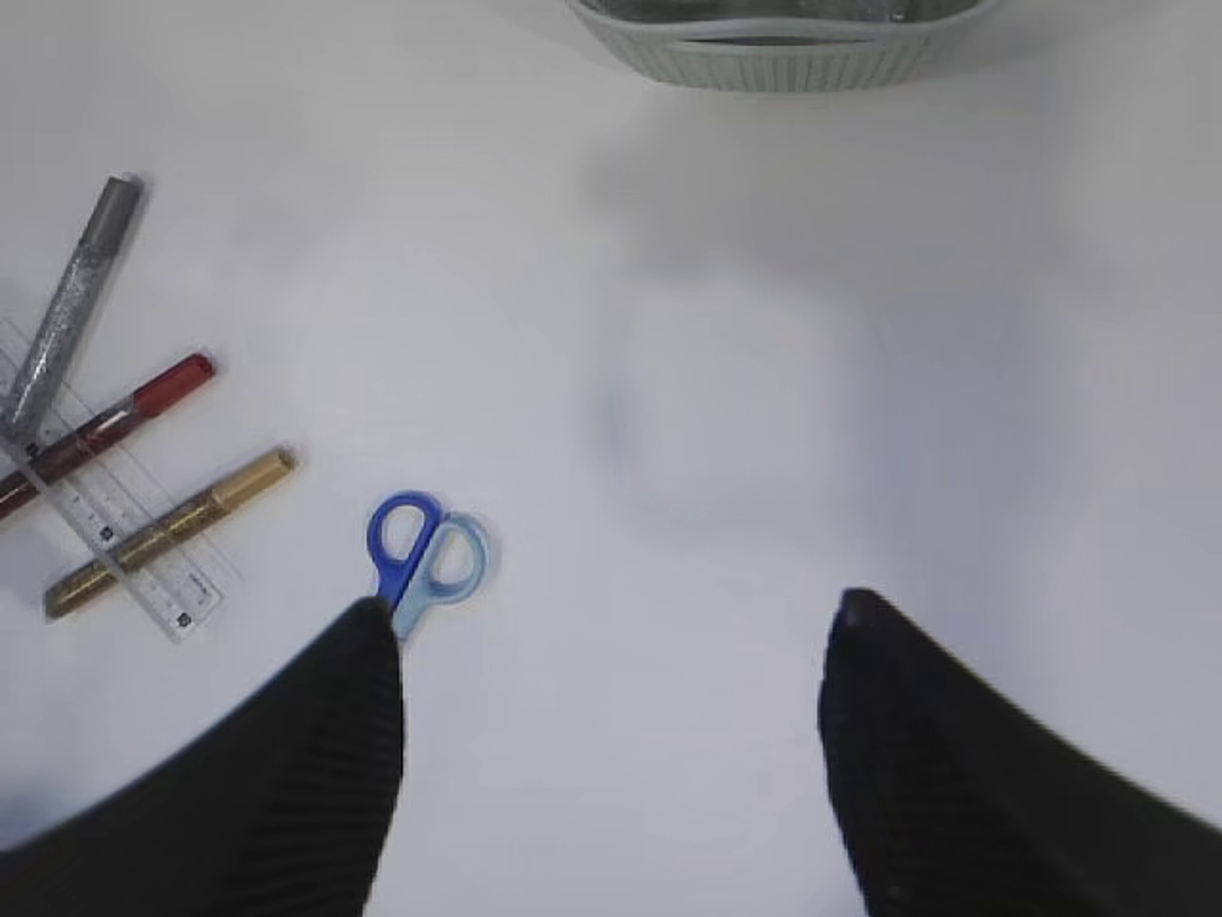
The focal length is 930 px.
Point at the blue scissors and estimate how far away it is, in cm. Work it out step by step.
Location: (409, 583)
Opposite edges: (384, 503), (454, 603)
Apparent size = sqrt((454 - 384)**2 + (603 - 503)**2) = 122 px
Actual size ~ 5.1 cm
Distance = focal length * actual size / apparent size = 930 * 5.1 / 122 = 38.9 cm
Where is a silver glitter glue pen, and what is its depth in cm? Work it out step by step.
Location: (41, 377)
Opposite edges: (12, 440), (128, 176)
Apparent size = sqrt((128 - 12)**2 + (440 - 176)**2) = 288 px
Actual size ~ 12.5 cm
Distance = focal length * actual size / apparent size = 930 * 12.5 / 288 = 40.4 cm
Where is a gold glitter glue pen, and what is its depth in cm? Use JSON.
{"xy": [249, 482], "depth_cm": 38.9}
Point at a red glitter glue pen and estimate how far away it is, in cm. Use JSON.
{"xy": [69, 453], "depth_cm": 40.4}
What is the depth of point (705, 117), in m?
0.37
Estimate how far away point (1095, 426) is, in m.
0.34
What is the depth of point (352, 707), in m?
0.10
